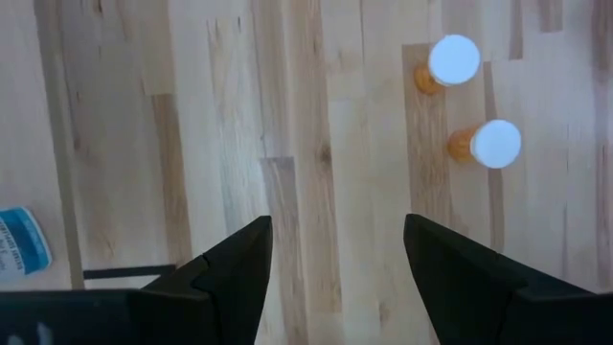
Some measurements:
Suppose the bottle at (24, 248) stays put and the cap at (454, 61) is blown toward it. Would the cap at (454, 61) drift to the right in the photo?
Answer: no
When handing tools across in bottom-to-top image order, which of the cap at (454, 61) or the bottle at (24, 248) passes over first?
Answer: the bottle
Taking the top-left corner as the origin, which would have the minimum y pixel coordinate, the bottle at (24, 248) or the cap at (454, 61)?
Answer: the cap
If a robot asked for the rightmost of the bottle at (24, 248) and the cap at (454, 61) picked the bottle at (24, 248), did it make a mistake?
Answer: yes
